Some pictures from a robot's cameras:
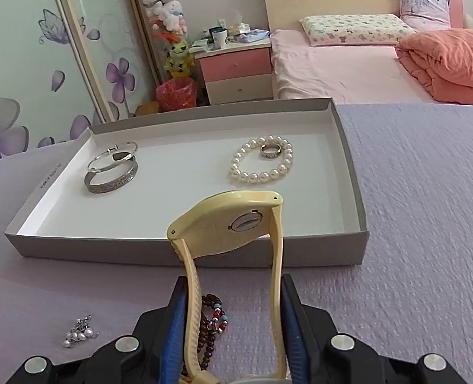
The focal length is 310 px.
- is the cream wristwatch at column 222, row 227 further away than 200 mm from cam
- No
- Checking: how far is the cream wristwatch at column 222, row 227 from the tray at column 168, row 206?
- 176 mm
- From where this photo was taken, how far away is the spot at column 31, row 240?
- 241 mm
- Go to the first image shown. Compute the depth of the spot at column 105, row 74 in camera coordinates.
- 1523 mm
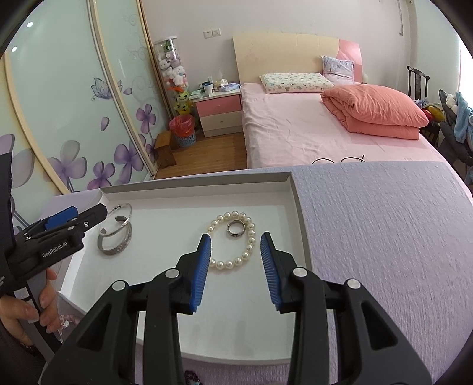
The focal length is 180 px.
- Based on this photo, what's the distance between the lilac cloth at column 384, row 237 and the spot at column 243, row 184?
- 204 mm
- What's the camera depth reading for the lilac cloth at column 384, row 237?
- 168 mm
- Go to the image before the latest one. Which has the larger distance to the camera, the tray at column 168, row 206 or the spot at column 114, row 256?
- The tray at column 168, row 206
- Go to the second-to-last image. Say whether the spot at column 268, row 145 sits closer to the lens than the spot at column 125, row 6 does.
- Yes
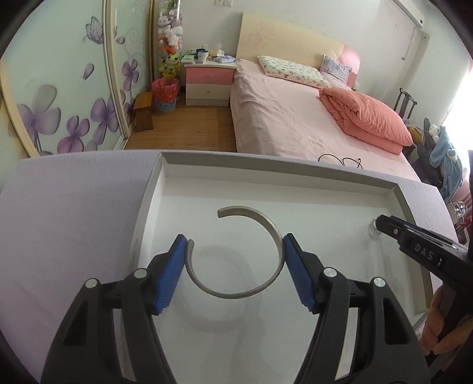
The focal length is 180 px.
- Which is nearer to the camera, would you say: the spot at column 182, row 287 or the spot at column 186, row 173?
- The spot at column 182, row 287
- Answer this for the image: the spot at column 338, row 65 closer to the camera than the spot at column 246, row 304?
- No
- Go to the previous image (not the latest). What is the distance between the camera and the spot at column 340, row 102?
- 943 mm
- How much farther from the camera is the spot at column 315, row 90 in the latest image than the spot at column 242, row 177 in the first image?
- 1006 mm
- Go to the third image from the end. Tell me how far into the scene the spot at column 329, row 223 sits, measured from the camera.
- 236 mm
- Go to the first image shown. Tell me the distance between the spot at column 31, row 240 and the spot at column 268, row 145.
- 258 mm
